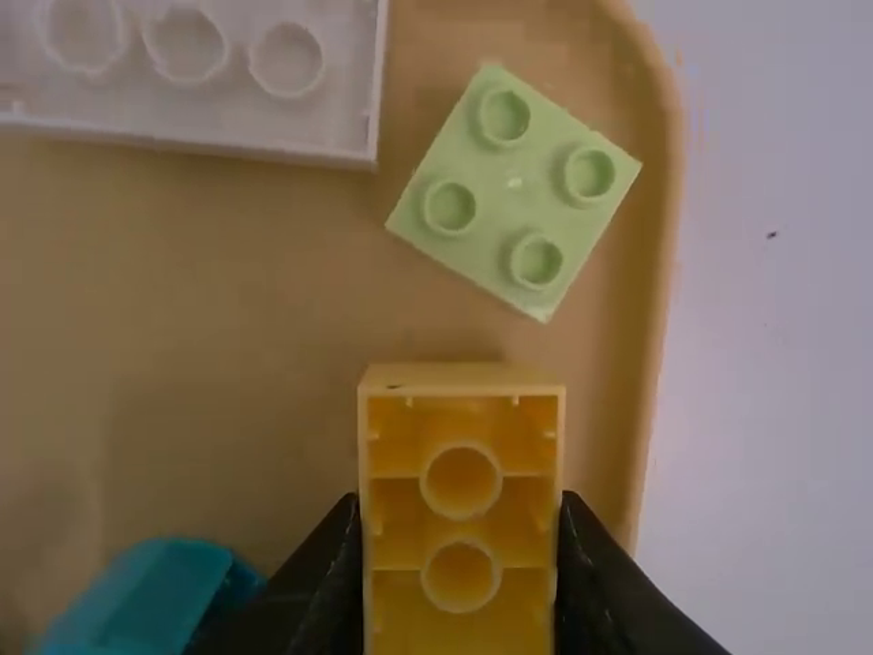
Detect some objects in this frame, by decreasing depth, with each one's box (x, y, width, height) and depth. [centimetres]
- tan tray: [0, 0, 682, 635], 10.3 cm
- white toy brick: [0, 0, 389, 169], 9.0 cm
- light green toy brick: [386, 66, 255, 256], 8.8 cm

